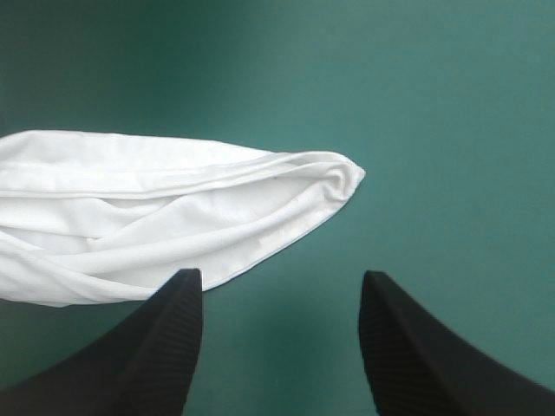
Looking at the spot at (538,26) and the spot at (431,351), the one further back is the spot at (538,26).
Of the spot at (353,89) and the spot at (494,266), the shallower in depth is the spot at (494,266).
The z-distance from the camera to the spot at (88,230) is 0.336 m.
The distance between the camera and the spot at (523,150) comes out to 0.352 m.
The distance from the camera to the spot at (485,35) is 0.387 m.
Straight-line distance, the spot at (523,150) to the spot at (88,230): 0.353 m.
